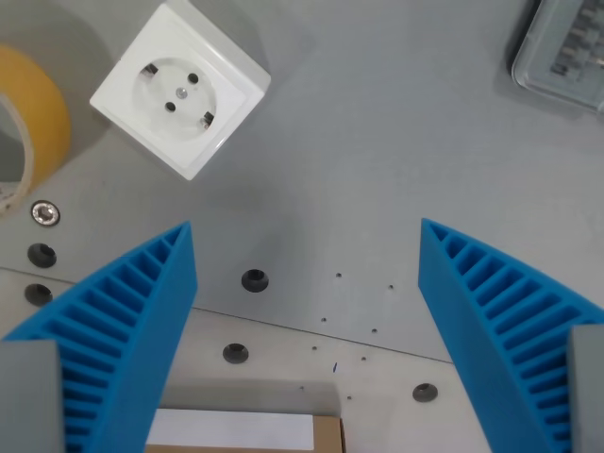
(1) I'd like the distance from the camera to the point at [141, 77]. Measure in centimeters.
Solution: Approx. 27.4 centimeters.
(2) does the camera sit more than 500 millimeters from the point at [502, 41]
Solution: No.
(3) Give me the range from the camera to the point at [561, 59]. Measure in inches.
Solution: Approx. 11.8 inches.
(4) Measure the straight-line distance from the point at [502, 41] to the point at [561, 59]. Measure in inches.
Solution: Approx. 1.3 inches.
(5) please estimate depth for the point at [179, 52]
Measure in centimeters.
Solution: Approx. 26.8 centimeters.
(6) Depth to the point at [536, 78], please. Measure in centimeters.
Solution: Approx. 30.2 centimeters.
